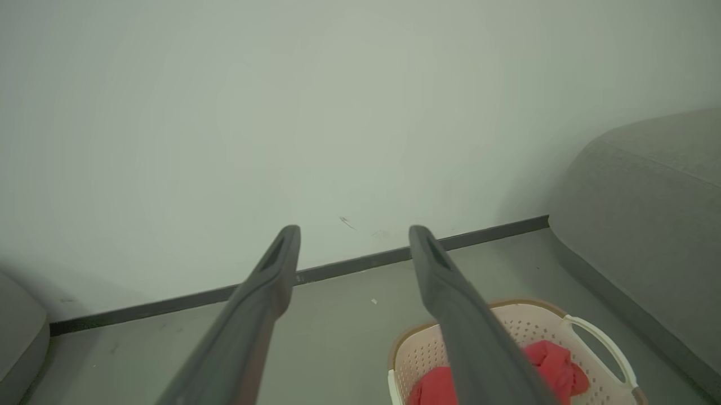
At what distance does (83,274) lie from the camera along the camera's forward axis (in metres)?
0.626

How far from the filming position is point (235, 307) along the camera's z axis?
7.0 centimetres

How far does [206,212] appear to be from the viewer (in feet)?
1.951

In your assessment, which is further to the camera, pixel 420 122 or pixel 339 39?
pixel 420 122

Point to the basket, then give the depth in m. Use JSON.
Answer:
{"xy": [529, 323], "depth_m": 0.434}

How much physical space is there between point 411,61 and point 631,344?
0.664 meters

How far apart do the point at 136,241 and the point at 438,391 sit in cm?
67.7

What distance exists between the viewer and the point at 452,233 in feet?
2.402

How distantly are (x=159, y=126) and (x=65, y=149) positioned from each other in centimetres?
18.7

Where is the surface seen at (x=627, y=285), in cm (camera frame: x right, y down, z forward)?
(45.5, 15.2, 44.2)

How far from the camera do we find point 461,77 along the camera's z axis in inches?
20.88

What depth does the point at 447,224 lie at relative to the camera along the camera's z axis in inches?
28.05

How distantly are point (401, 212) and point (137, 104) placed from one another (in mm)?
570

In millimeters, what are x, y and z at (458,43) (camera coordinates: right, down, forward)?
(183, -279, 498)

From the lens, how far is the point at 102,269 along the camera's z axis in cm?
62.8

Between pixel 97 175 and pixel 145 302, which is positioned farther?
pixel 145 302

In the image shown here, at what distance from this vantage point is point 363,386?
0.491 m

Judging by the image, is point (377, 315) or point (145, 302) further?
point (145, 302)
